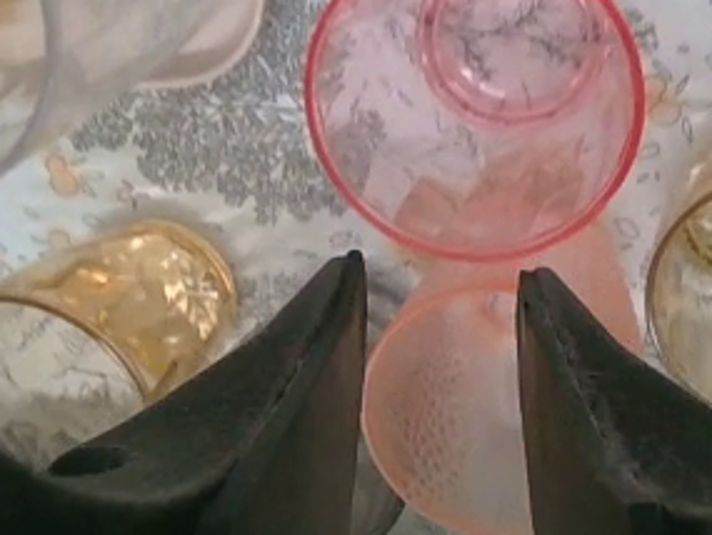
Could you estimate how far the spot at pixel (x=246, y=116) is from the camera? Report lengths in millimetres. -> 350 millimetres
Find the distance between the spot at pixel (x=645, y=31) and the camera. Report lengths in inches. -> 11.8 inches
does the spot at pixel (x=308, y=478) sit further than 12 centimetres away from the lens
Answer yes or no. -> no
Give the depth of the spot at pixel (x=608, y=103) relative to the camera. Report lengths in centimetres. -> 25.5 centimetres
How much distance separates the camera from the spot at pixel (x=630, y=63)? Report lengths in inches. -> 8.6 inches
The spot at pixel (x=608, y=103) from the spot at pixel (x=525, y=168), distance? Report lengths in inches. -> 1.6 inches
